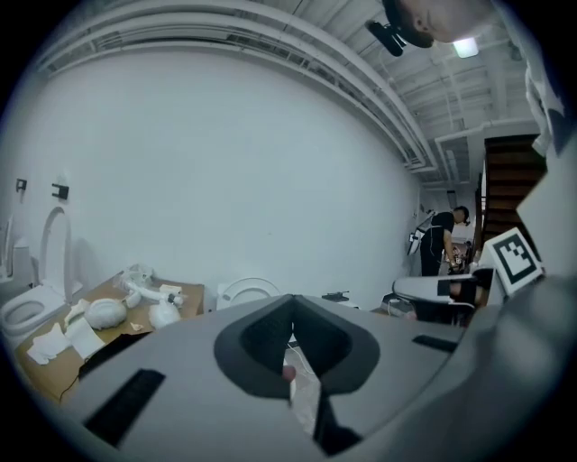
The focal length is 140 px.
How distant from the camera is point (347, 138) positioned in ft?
3.797

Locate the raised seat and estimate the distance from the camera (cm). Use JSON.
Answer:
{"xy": [249, 291], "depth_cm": 63.9}

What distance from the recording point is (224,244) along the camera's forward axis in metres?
0.776

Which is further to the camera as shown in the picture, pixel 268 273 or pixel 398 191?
pixel 398 191

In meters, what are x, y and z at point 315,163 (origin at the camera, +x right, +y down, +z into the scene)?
(0.206, -0.533, 1.015)

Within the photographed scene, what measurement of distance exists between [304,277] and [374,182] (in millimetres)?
1294

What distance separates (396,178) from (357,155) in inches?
36.85

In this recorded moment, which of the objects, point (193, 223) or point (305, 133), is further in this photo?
point (305, 133)

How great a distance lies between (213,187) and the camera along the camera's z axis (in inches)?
28.63

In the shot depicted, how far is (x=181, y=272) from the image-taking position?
670 millimetres

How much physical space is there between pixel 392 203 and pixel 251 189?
5.918 ft

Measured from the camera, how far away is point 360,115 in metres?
1.247

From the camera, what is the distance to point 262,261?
0.885m

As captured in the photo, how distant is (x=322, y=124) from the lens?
1.023 meters

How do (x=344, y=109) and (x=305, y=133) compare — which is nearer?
(x=305, y=133)

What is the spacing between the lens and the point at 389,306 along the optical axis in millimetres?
1513

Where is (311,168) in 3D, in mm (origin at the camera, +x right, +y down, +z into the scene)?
(166, -485, 1002)

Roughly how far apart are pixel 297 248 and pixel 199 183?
77.1cm
